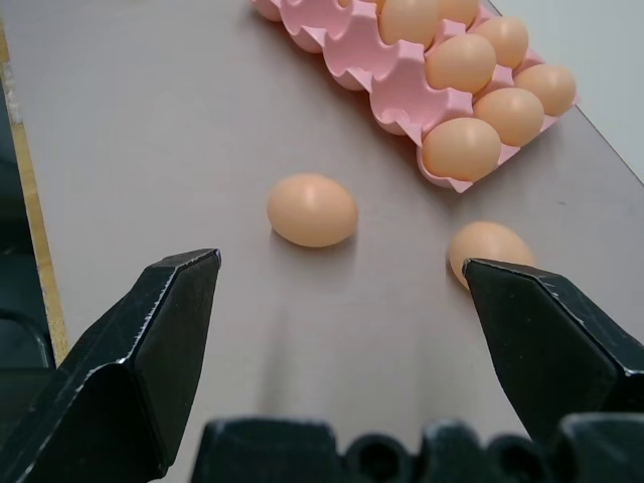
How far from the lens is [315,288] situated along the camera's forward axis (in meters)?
0.208

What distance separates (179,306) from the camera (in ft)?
0.234

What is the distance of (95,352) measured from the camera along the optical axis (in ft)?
0.188

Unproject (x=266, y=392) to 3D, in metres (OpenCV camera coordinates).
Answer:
(-0.023, 0.070, 0.181)

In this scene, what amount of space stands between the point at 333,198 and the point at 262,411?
10.6cm

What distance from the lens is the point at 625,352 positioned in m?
0.059

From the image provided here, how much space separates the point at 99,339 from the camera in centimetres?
5.9

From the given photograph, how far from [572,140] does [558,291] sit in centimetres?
27.8

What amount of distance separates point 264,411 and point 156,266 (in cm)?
12.5

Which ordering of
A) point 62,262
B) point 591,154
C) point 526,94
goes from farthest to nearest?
point 591,154 > point 526,94 > point 62,262

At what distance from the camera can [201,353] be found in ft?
0.280

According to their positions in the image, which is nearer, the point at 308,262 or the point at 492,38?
the point at 308,262

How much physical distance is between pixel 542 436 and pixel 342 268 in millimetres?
148

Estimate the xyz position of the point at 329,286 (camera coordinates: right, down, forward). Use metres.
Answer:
(0.007, 0.024, 0.210)

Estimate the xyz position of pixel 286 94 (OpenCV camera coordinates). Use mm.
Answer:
(-21, -101, 273)

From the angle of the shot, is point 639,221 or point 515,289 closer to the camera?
point 515,289

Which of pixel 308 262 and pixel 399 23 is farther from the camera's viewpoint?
pixel 399 23

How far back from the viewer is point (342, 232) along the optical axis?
20.0 centimetres

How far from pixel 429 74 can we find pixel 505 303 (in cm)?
21.5

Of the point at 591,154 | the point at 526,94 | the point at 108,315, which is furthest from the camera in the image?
the point at 591,154

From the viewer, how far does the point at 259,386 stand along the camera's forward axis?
0.597 ft

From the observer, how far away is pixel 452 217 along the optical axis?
0.244 m

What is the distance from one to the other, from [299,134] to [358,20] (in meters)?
0.088
